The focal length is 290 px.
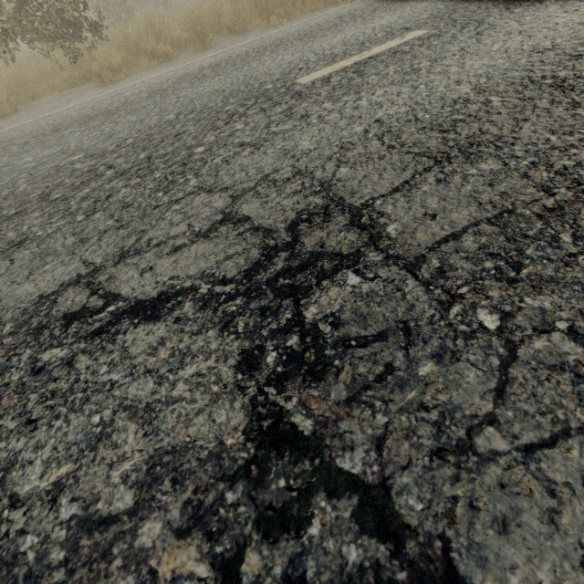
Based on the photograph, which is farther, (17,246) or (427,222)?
(17,246)

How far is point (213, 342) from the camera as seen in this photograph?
1027 mm

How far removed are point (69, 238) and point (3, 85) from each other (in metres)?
8.91

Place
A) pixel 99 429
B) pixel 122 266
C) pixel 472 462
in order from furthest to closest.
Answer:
pixel 122 266 > pixel 99 429 > pixel 472 462

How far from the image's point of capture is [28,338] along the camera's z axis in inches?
46.9

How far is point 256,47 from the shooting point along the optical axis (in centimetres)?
432

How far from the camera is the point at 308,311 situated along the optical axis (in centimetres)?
104

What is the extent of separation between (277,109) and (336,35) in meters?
2.33

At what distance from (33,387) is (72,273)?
1.93ft

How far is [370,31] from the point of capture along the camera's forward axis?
339cm

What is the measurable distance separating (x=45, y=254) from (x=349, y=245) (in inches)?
63.4

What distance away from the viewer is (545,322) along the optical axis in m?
0.87

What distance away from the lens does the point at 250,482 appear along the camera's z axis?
2.46ft

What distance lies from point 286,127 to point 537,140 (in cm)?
144

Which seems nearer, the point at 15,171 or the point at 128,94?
the point at 15,171

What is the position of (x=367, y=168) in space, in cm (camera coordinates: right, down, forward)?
(40, -65, 153)

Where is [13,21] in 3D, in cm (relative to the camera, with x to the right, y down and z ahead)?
(-544, -528, 570)

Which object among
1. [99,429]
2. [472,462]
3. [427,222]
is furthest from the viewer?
[427,222]

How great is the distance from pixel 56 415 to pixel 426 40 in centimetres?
384

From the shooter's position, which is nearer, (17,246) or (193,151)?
(17,246)

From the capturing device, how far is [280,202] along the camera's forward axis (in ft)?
4.85

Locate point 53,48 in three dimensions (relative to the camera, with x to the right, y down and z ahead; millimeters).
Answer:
(-5053, -5150, 6184)

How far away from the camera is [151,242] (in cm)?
146
